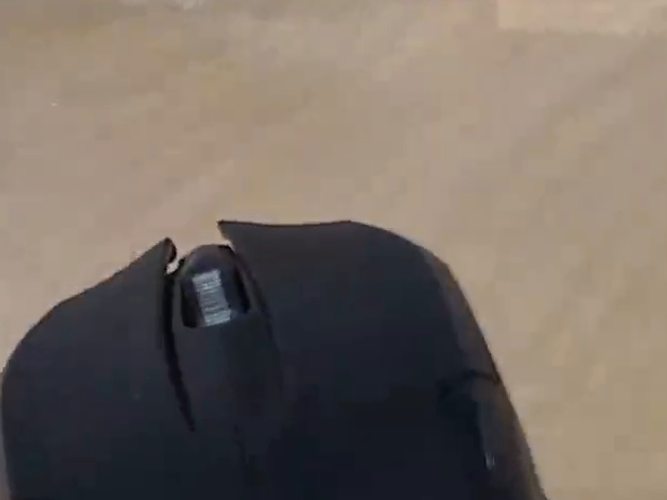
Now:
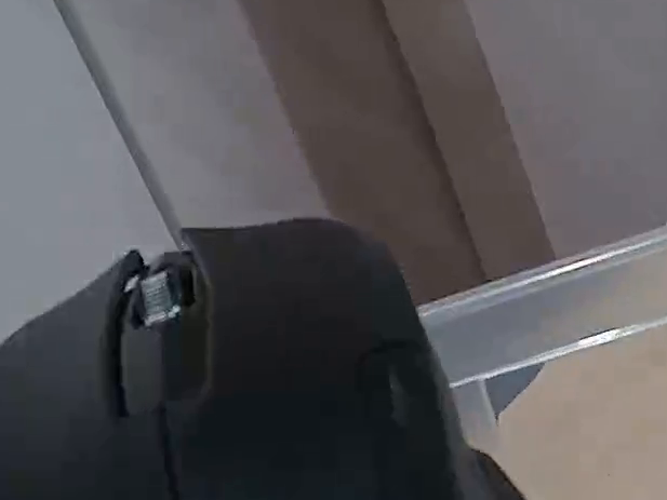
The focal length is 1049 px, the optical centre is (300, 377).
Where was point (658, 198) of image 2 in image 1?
out of view
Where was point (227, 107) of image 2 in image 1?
out of view
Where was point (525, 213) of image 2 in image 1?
out of view
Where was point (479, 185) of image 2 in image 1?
out of view
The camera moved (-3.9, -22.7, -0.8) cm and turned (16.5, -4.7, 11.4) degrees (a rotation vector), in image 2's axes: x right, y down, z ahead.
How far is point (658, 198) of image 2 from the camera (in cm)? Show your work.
Match in image 1: out of view, so can't triangulate
Estimated depth: about 236.6 cm
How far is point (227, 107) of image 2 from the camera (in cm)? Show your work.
Match in image 1: out of view, so can't triangulate
Estimated depth: about 174.6 cm
